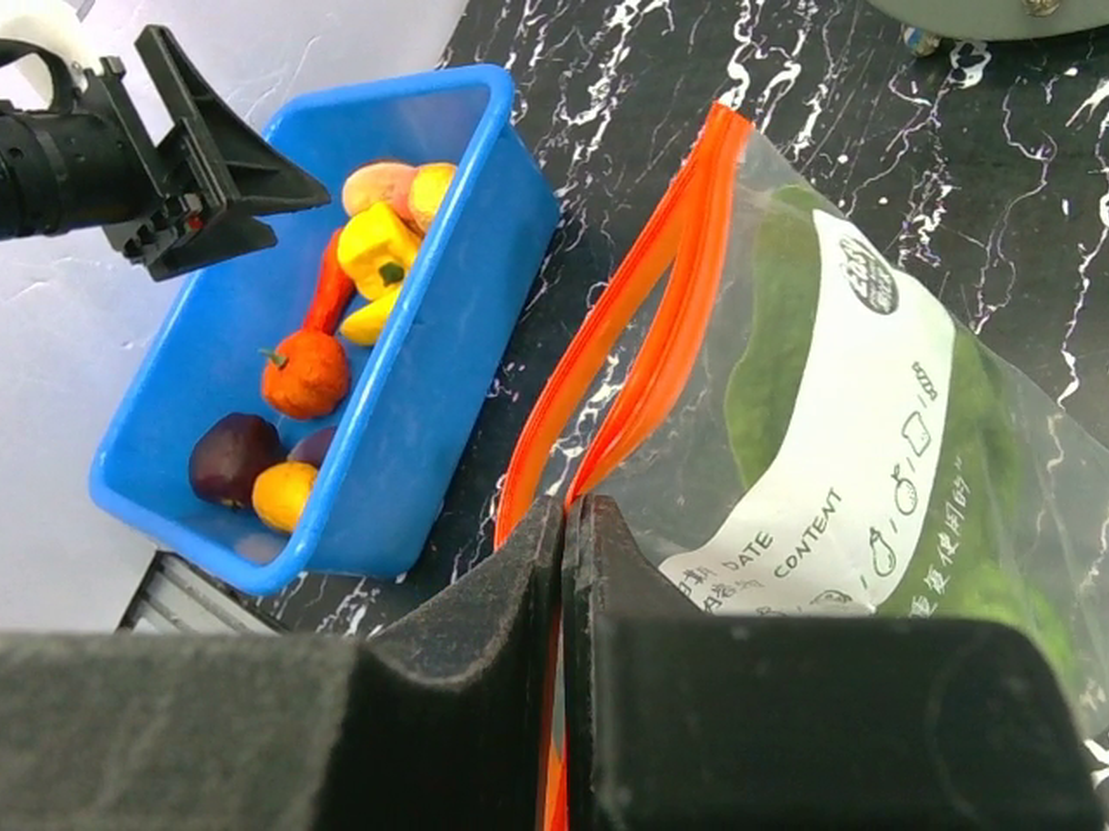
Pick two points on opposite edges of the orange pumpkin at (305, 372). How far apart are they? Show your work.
True size ~ 7.9 cm
Edge pixels: (305, 329), (305, 419)
Apparent size = 419 - 329 = 90 px
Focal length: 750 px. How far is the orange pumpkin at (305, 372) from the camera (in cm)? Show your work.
Depth = focal length * true size / apparent size = 750 * 7.9 / 90 = 65.8 cm
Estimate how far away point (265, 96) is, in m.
0.713
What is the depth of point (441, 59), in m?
0.820
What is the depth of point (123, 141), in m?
0.382
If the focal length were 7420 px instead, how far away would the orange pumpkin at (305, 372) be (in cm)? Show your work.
Depth = focal length * true size / apparent size = 7420 * 7.9 / 90 = 651.3 cm
